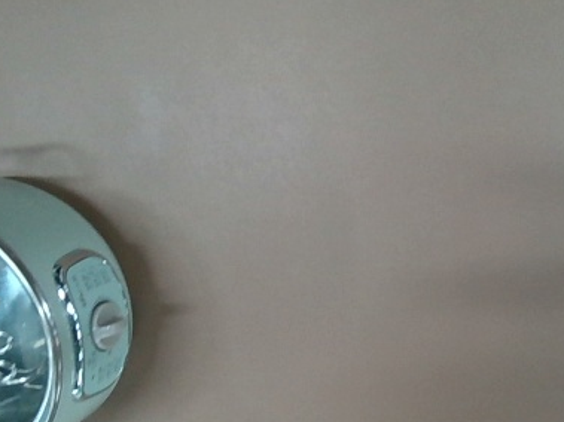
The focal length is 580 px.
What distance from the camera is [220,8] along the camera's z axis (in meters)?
0.529

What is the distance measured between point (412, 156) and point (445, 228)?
70 mm

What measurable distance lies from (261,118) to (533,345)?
0.325 m

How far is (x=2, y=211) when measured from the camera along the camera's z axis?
476 mm

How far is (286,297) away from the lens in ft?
1.787

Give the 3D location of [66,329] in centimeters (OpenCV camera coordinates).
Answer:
(-16.0, 9.0, 45.1)

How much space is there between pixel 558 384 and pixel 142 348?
1.324 feet

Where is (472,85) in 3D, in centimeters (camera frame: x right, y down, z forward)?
(16.4, -10.9, 49.1)

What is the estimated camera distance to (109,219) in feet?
1.875

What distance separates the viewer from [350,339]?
1.758ft

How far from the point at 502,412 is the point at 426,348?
9.7cm

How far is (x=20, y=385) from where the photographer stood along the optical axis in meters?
0.510

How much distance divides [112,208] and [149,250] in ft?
0.169

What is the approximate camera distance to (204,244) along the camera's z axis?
0.555m

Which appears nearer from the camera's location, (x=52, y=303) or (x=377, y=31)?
(x=52, y=303)

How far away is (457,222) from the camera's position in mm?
505

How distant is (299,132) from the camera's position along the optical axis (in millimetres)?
526

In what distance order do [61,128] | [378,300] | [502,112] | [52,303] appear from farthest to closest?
[61,128] → [378,300] → [502,112] → [52,303]

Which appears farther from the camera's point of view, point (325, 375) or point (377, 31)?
point (325, 375)

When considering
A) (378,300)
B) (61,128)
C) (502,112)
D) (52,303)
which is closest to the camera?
(52,303)

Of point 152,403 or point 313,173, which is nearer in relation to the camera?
point 313,173

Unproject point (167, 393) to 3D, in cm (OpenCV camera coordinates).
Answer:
(-11.3, 18.2, 58.0)

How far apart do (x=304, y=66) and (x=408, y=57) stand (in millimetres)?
91
